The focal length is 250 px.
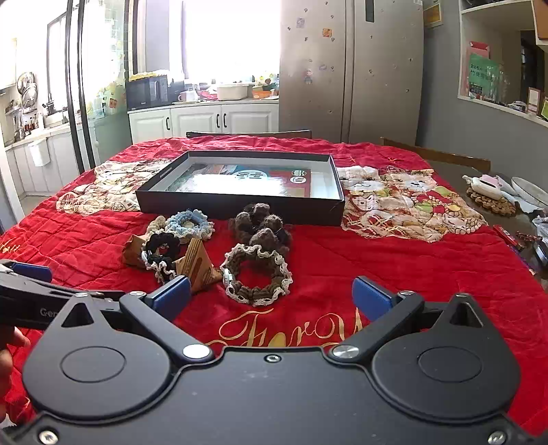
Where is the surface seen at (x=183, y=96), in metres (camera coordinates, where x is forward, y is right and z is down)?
(1.915, -0.762, -1.019)

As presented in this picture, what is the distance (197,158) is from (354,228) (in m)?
0.380

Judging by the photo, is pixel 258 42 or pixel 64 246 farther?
pixel 258 42

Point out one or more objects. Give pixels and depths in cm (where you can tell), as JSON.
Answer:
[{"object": "red quilt", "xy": [394, 259], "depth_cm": 28.4}, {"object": "woven coaster", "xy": [493, 204]}, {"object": "black box", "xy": [239, 205], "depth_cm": 35.3}, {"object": "microwave", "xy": [147, 92], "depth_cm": 182.0}]

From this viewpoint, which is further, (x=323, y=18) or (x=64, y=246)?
(x=323, y=18)

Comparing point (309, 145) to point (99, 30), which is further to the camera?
point (99, 30)

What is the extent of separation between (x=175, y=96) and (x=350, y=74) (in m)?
1.457

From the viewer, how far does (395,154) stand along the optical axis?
2.169 feet

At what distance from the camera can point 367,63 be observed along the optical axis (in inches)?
49.41

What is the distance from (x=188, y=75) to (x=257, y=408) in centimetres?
265.0

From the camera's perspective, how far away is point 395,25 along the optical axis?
1.092 meters

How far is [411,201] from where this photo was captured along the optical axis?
1.380 ft

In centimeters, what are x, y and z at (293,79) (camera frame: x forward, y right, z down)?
(136.7, 12.2, -80.9)

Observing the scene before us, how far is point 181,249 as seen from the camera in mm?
295

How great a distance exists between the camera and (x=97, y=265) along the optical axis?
26.9 cm

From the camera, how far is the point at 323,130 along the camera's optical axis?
1.504 meters

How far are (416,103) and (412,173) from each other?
115.9 cm

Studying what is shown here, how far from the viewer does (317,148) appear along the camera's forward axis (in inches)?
27.18
